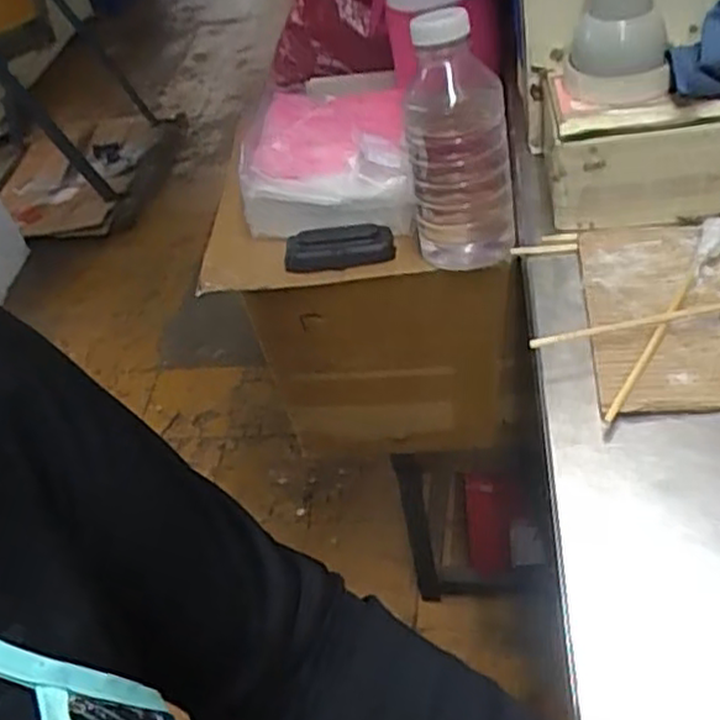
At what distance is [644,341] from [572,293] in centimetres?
12.0

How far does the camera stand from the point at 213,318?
212.7 centimetres

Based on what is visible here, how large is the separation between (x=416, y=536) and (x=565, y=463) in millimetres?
750

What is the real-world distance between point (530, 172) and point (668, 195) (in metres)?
0.144

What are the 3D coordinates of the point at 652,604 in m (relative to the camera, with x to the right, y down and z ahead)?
(0.151, 0.126, 0.406)

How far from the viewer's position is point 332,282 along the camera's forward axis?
0.774m

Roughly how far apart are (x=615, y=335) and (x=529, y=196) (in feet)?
0.805

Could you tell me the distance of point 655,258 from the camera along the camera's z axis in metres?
0.577

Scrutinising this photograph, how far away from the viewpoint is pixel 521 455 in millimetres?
1015

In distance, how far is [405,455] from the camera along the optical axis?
1.002 metres

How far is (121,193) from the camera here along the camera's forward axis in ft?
8.032

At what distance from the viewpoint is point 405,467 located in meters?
1.040

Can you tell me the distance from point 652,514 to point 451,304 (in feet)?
1.293

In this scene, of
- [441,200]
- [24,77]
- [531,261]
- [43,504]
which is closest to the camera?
[43,504]

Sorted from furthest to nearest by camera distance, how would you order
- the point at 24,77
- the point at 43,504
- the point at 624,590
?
the point at 24,77, the point at 624,590, the point at 43,504

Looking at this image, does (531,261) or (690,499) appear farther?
(531,261)

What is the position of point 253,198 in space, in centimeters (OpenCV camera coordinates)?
(-10.8, -16.5, 80.1)

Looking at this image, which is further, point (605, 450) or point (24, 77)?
point (24, 77)

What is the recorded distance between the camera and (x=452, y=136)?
2.226 feet

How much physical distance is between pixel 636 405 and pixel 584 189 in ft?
0.625

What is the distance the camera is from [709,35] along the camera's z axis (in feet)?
1.895

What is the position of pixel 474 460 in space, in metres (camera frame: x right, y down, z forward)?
(0.150, 0.130, 1.025)
